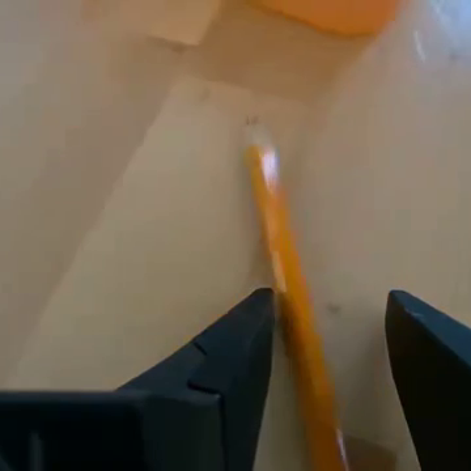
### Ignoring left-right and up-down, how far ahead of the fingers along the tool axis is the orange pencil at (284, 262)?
0.5 cm

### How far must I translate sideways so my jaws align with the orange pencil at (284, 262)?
1.3 cm left

